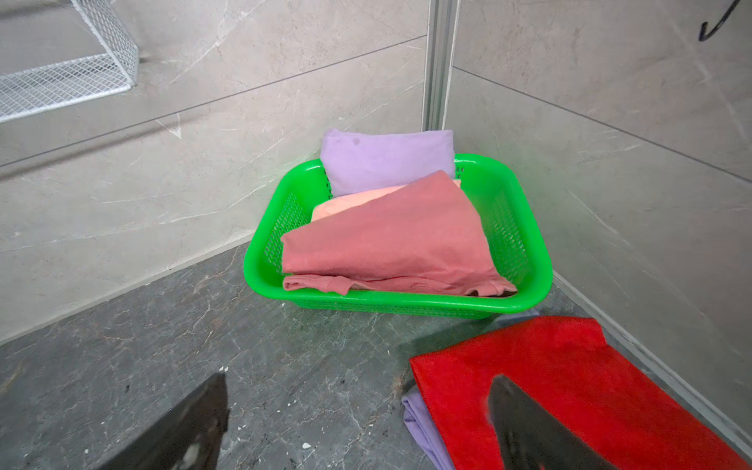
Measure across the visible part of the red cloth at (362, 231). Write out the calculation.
Physical size ≈ 25.2 cm
Opposite edges: (289, 231), (483, 233)
Apparent size = sqrt((483 - 289)^2 + (233 - 231)^2) = 194 px
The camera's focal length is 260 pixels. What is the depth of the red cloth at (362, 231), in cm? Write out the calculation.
Depth = focal length * physical size / apparent size = 260 * 25.2 / 194 = 33.8 cm
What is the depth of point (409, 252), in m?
0.33
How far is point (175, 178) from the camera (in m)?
0.40
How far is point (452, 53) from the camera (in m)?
0.46
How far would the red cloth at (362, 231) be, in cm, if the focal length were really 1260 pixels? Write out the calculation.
Depth = focal length * physical size / apparent size = 1260 * 25.2 / 194 = 163.7 cm
